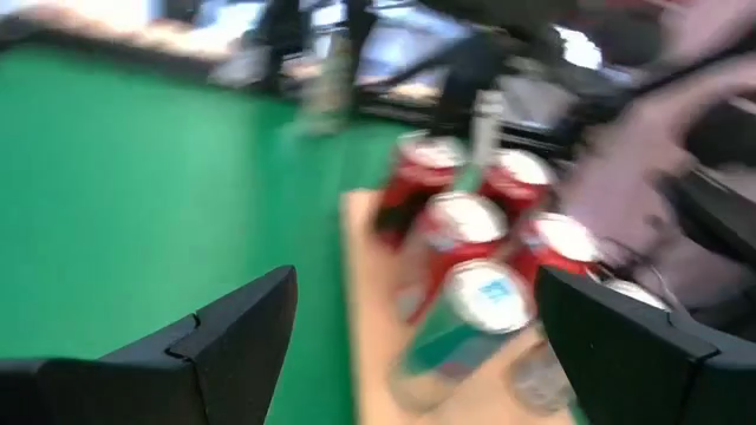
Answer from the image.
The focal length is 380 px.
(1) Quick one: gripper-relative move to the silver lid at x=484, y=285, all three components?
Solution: right: 5.6 cm, down: 7.0 cm, forward: 12.0 cm
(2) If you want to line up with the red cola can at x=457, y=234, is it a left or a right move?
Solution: right
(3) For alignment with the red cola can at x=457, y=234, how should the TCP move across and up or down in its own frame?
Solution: right: 4.8 cm, down: 5.7 cm
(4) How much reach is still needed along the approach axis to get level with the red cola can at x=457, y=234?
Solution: 17.3 cm
